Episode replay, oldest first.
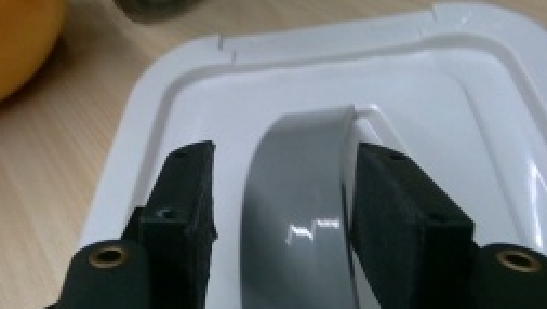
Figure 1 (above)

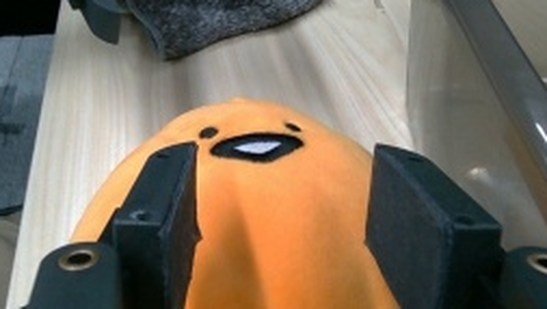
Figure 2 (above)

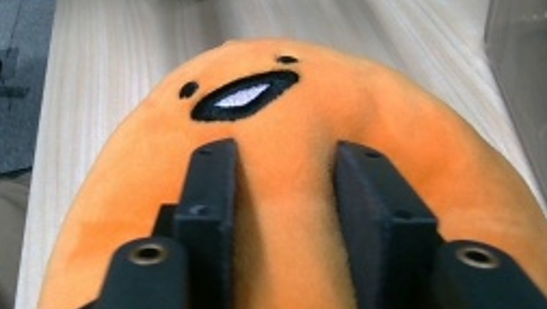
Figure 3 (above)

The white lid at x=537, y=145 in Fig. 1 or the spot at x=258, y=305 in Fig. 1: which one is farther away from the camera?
Depth comparison of the white lid at x=537, y=145 in Fig. 1 and the spot at x=258, y=305 in Fig. 1: the farther is the white lid at x=537, y=145 in Fig. 1.
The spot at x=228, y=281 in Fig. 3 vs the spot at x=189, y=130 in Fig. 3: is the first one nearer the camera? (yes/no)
yes
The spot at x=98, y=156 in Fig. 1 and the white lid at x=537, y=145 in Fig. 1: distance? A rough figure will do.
The estimated distance from the white lid at x=537, y=145 in Fig. 1 to the spot at x=98, y=156 in Fig. 1 is 164 millimeters.
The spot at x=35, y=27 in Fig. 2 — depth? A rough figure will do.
The spot at x=35, y=27 in Fig. 2 is at a depth of 1370 millimeters.
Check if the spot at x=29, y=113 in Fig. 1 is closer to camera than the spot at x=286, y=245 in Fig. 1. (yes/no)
no
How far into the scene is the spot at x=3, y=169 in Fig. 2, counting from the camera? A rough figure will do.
The z-distance from the camera to the spot at x=3, y=169 in Fig. 2 is 1221 millimeters.
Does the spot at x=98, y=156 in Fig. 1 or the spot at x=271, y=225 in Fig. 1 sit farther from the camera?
Of the spot at x=98, y=156 in Fig. 1 and the spot at x=271, y=225 in Fig. 1, the camera is farther from the spot at x=98, y=156 in Fig. 1.
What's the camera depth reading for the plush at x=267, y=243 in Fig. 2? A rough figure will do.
In camera coordinates, the plush at x=267, y=243 in Fig. 2 has a depth of 94 millimeters.
